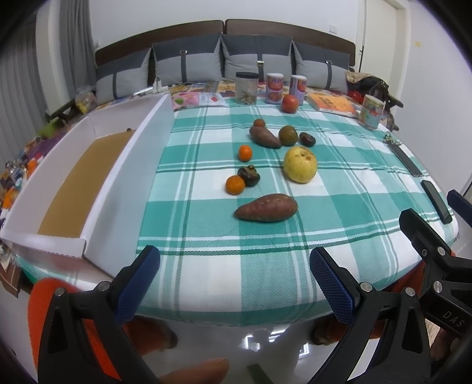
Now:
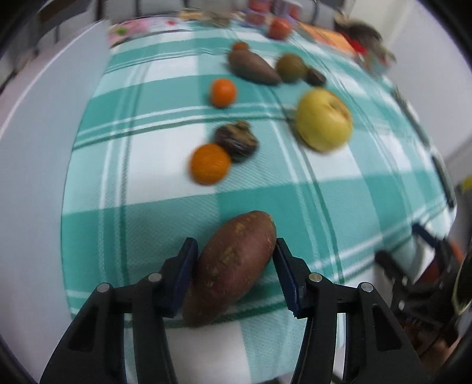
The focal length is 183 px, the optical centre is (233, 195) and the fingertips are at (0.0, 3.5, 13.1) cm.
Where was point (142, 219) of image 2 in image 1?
[198, 206]
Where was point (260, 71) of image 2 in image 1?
[267, 140]
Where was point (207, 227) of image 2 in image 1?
[231, 212]
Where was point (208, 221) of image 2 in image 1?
[232, 210]
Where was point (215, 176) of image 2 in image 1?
[237, 189]
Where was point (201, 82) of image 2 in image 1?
[234, 147]
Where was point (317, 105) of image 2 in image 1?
[292, 155]
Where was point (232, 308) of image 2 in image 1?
[238, 247]
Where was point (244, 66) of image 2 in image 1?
[258, 137]
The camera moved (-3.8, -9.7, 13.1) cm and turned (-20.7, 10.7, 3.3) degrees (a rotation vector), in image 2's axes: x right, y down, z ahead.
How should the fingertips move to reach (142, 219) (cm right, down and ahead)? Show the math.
Same point in image 1: (198, 206)
Lens distortion: small
Corrected for the turn = (198, 206) rotated by (20.7, -10.7, -3.3) degrees = (157, 140)
Disparity in y = 140 − 219 = -79 px
Pixels from centre = 140 − 195 = -55 px
Depth = (focal length × move down − pixels from centre × move ahead) / disparity = (183 × (-9.7) − (-55) × 13.1) / (-79) = (-1775.1 − (-720.5)) / (-79) = -1054.6 / (-79) = 13.3 cm
Right of the camera ≈ -7.3 cm
Down from the camera ≈ 2.0 cm
From the fingertips = (right, down, depth) − fingertips = (-7.3, 2.0, 13.3) − (0.0, 3.5, 13.1) = (-7.3, -1.5, 0.2) cm
Would the fingertips close on that exact spot? no
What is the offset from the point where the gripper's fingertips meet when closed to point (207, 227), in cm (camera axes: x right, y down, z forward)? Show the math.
Same point in image 1: (231, 212)
Lens distortion: small
Corrected for the turn = (231, 212) rotated by (20.7, -10.7, -3.3) degrees = (194, 145)
Disparity in y = 145 − 227 = -82 px
Pixels from centre = 145 − 195 = -50 px
Depth = (focal length × move down − pixels from centre × move ahead) / disparity = (183 × (-9.7) − (-50) × 13.1) / (-82) = (-1775.1 − (-655)) / (-82) = -1120.1 / (-82) = 13.7 cm
Right of the camera = (x − centre x) × depth / focal length = (207 − 233) × 13.7 / 183 = -1.9 cm
Down from the camera = (y − centre y) × depth / focal length = (227 − 195) × 13.7 / 183 = 2.4 cm
From the fingertips = (right, down, depth) − fingertips = (-1.9, 2.4, 13.7) − (0.0, 3.5, 13.1) = (-1.9, -1.1, 0.6) cm
Would the fingertips close on that exact spot? maybe
